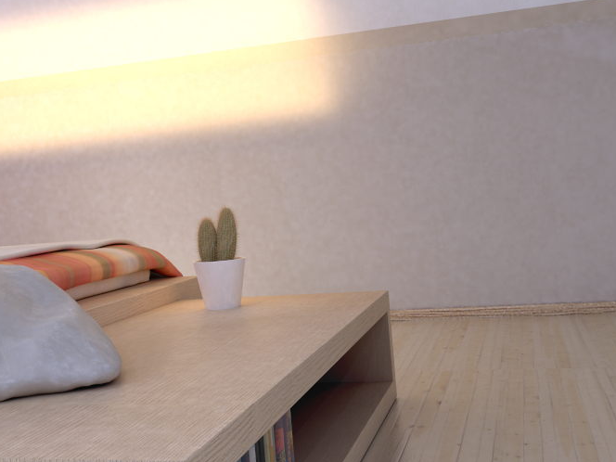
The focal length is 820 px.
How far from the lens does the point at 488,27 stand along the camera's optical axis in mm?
3576

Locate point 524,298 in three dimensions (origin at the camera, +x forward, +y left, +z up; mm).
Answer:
(3630, -938, -290)

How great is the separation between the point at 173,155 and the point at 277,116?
1.85 feet

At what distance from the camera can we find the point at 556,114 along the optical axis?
355 centimetres

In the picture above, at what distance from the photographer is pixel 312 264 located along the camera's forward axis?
3.85m

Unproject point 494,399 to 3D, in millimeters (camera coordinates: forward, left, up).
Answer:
(2276, -503, -455)

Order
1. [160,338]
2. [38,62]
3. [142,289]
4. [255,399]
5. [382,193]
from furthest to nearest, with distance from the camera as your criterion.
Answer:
[38,62], [382,193], [142,289], [160,338], [255,399]

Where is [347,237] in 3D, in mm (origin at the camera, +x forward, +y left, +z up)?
(3803, -180, -27)

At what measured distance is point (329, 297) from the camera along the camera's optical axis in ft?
7.54

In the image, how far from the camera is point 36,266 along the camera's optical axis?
79.8 inches

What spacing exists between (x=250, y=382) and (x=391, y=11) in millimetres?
2621

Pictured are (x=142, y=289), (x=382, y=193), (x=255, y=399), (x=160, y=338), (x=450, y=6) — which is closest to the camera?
(x=255, y=399)

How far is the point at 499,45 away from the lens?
359 centimetres

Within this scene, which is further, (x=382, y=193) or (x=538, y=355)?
(x=382, y=193)

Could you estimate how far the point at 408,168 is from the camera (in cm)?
372

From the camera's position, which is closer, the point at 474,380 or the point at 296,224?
the point at 474,380

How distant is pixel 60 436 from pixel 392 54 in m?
2.94

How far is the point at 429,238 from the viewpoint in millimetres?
3712

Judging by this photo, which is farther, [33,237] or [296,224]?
[33,237]

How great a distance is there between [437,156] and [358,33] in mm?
652

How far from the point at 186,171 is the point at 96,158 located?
498 mm

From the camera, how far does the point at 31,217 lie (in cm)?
420

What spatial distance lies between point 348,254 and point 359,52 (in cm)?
93
